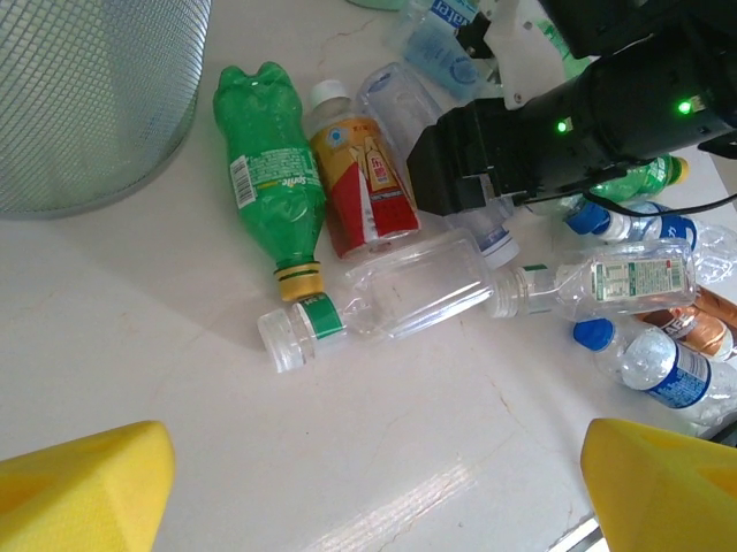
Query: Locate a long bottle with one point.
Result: <403, 293>
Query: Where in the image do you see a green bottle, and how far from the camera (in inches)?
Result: <271, 173>, 11 inches
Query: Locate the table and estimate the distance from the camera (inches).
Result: <138, 345>, 11 inches
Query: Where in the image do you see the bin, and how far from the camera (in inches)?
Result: <92, 92>, 8 inches
